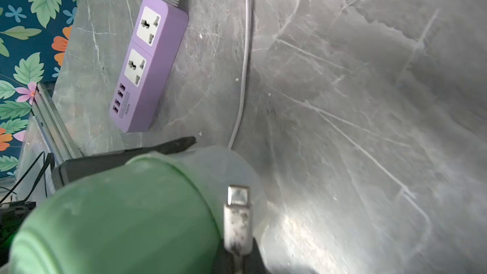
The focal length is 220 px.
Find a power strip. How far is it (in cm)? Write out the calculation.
Pixel: (162, 21)
Edges: (127, 132), (167, 3)
Span in the image = sqrt((167 - 127)**2 + (132 - 3)**2) = 135 px
Real span ~ 15.2 cm
Depth = focal length * real span / span in the image = 220 * 15.2 / 135 = 24.8 cm
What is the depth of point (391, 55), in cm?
15.9
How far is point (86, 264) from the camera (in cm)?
7.1
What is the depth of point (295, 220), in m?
0.198
